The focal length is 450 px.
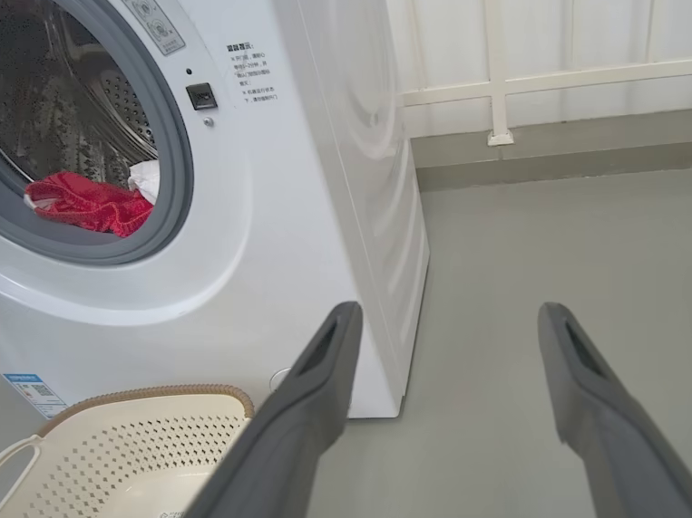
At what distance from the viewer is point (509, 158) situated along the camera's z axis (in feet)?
3.811

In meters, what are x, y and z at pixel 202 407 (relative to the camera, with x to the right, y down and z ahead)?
(-0.182, 0.192, 0.610)

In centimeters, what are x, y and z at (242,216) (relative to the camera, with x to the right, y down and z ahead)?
(-10.3, -4.2, 48.5)

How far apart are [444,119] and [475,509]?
45.38 inches

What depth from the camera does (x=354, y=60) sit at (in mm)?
533

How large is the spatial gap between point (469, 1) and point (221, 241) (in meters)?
1.025

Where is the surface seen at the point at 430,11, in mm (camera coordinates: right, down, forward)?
(223, -665, 1199)

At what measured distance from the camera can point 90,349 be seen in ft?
2.157

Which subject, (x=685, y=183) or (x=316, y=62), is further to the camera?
(x=685, y=183)

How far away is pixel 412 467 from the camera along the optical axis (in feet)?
1.861

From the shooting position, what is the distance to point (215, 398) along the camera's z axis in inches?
23.42

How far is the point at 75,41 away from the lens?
0.840 metres

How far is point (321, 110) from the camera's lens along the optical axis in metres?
0.429

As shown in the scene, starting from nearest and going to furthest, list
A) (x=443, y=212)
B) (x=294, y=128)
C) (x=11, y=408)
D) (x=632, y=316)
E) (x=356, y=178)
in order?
(x=294, y=128), (x=356, y=178), (x=632, y=316), (x=11, y=408), (x=443, y=212)

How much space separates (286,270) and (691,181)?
3.397 feet

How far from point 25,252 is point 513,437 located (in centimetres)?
64.8

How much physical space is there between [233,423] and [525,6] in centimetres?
118.0

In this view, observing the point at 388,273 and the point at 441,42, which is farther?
the point at 441,42

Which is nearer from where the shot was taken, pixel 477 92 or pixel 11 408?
pixel 11 408

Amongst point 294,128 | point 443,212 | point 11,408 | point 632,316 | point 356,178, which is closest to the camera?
point 294,128

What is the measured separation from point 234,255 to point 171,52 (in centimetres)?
20.0

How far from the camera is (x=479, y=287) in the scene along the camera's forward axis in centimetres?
84.2

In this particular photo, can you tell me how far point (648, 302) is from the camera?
68.1 cm
